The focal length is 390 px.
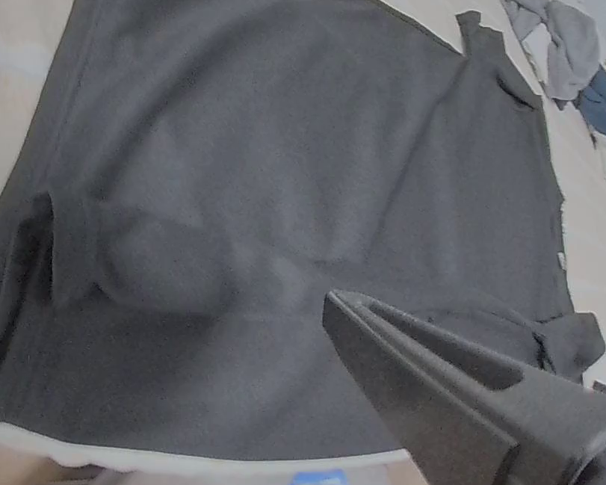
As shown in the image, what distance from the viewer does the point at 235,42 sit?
0.192m

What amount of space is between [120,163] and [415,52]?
28.2 cm

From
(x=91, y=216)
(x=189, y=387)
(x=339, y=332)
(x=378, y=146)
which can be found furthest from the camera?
(x=378, y=146)

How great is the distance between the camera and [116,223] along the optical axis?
0.448 ft

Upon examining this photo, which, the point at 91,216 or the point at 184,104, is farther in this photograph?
the point at 184,104

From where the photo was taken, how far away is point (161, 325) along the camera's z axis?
14.5cm

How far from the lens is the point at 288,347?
0.185 m

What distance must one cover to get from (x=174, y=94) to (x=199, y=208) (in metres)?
0.054

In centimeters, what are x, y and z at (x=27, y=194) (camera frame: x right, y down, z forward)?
(-9.7, -1.2, 11.6)

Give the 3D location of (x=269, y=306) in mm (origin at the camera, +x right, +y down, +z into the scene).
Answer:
(-14, 28, 179)

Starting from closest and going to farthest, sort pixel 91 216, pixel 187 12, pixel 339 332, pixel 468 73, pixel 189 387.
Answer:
pixel 339 332, pixel 91 216, pixel 189 387, pixel 187 12, pixel 468 73

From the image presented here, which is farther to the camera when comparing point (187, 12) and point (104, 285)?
point (187, 12)

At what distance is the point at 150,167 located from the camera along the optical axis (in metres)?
0.151

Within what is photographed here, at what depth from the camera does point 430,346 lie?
0.085 metres

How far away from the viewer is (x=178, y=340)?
14.9 centimetres

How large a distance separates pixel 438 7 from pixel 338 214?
346 millimetres

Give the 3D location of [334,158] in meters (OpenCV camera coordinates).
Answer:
(0.019, -0.046, 0.227)

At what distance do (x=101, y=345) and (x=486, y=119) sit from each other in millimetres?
402

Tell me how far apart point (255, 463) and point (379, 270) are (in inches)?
4.65

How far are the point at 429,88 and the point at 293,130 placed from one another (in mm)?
170

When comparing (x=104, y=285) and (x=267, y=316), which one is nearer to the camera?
(x=104, y=285)

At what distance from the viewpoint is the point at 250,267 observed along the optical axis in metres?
0.175

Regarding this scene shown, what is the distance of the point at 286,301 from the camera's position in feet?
0.612
